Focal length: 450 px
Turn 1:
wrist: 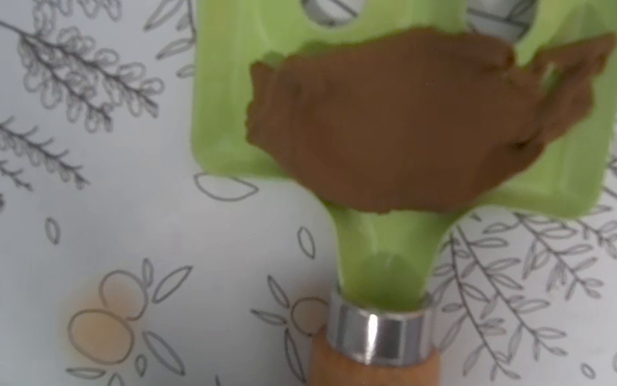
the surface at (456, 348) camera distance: 8.7 cm.
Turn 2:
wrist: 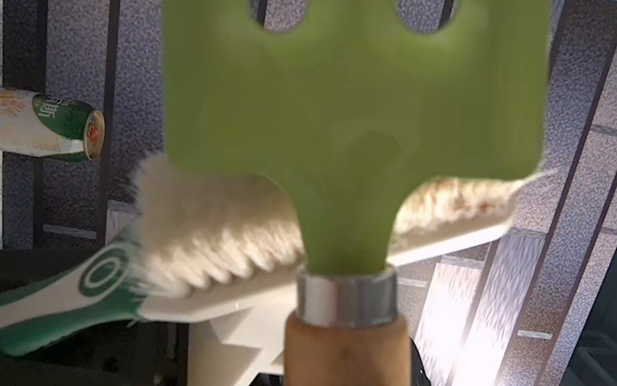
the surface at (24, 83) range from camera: 62.3 cm.
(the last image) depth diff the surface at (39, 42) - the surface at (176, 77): 53.5 cm.
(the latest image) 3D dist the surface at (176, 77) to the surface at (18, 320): 9.7 cm.
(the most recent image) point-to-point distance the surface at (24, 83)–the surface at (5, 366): 59.7 cm.
